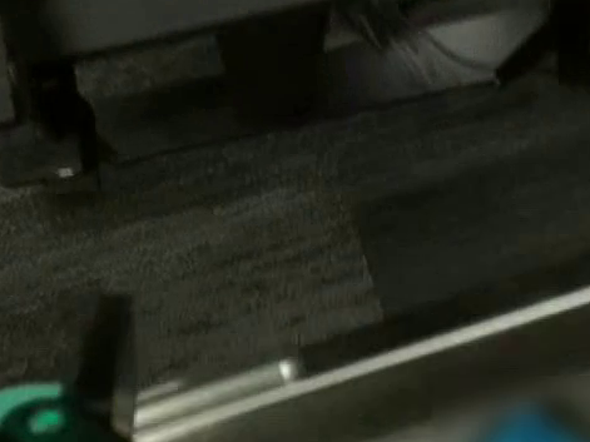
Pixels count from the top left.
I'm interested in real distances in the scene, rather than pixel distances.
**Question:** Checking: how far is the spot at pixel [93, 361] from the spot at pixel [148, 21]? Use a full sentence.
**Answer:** The direct distance between the spot at pixel [93, 361] and the spot at pixel [148, 21] works out to 24cm.

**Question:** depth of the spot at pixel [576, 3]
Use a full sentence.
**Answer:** The distance between the camera and the spot at pixel [576, 3] comes out to 38cm.

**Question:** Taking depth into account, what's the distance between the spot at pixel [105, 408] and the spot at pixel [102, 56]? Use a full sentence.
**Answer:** From the spot at pixel [105, 408] to the spot at pixel [102, 56] it is 25cm.

